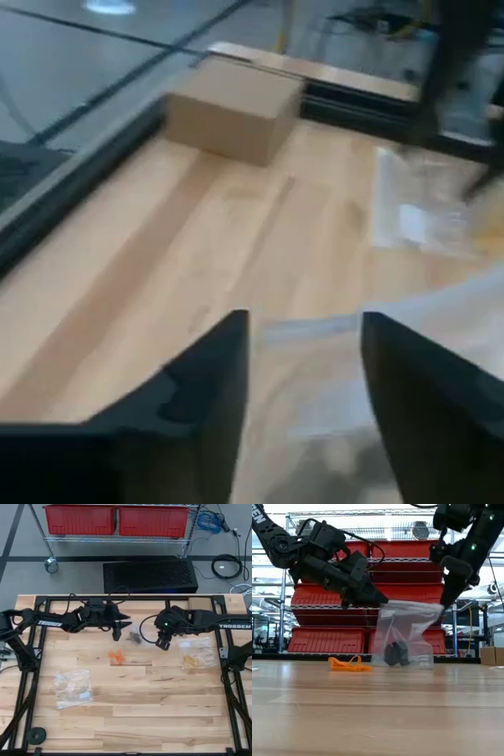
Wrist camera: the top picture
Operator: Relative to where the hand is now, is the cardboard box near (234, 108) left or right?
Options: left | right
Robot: left
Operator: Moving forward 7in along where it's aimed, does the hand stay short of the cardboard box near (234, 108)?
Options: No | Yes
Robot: Yes
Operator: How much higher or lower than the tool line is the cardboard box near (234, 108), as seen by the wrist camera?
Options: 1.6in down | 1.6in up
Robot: 1.6in up
